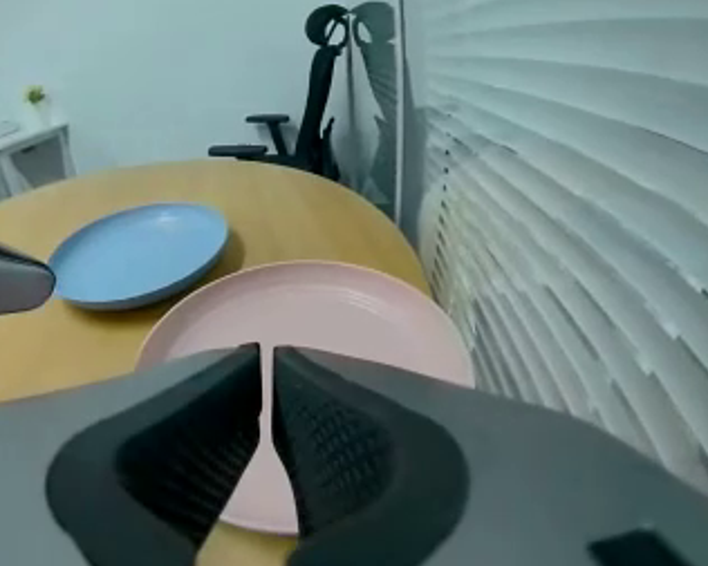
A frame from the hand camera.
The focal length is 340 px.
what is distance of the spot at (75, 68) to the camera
1.33 m
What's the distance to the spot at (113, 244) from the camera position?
0.43 m
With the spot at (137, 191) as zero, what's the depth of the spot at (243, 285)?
-0.27 m
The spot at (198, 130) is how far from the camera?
1.68 m
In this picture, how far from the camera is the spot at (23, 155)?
1.40 m
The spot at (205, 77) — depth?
1.50 m
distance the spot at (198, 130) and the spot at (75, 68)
0.96 m
